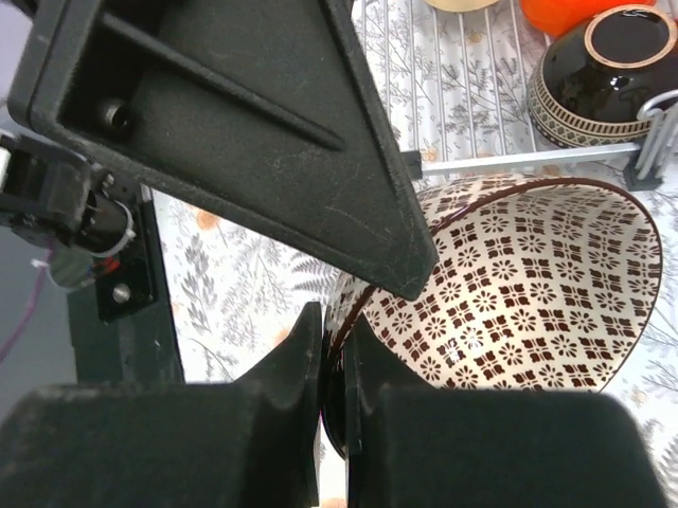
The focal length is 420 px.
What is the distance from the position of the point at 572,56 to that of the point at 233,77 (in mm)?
294

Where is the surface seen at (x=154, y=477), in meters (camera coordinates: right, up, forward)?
(-0.014, -0.016, 0.030)

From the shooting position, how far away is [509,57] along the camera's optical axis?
410 mm

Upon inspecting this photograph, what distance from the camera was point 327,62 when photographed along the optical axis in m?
0.085

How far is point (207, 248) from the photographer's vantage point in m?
0.439

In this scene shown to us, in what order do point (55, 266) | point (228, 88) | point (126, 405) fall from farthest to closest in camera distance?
point (55, 266), point (228, 88), point (126, 405)

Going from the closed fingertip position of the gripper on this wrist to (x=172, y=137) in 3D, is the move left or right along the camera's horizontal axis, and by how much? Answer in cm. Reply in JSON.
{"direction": "left", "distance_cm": 3.4}

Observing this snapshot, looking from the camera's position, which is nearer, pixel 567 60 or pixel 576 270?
pixel 576 270

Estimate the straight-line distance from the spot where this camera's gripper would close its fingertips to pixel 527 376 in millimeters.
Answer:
100

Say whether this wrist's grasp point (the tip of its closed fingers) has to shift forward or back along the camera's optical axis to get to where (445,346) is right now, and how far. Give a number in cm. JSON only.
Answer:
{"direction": "forward", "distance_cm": 4.0}

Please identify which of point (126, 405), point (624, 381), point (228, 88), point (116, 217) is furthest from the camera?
point (116, 217)

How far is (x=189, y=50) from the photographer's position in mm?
84

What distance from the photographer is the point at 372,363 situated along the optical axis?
0.089 m

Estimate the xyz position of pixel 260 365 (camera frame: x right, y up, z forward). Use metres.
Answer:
(-0.017, -0.023, 0.089)

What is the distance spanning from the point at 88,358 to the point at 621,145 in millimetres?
522

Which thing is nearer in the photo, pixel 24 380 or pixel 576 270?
pixel 576 270

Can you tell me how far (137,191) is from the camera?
0.486m

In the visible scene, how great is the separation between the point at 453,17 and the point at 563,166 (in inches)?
8.16

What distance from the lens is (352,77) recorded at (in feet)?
0.277

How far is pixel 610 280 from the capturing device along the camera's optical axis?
17.1cm

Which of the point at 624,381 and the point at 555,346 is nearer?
the point at 555,346

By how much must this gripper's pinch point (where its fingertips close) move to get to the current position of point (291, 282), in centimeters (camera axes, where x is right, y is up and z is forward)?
(-4.4, -0.3, 25.1)

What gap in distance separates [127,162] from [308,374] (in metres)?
0.053

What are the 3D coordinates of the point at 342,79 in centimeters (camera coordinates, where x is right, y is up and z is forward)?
(0.1, 3.7, 8.5)

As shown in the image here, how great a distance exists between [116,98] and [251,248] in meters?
0.346

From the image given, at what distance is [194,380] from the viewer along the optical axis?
1.306 feet

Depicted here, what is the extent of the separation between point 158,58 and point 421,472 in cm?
8.2
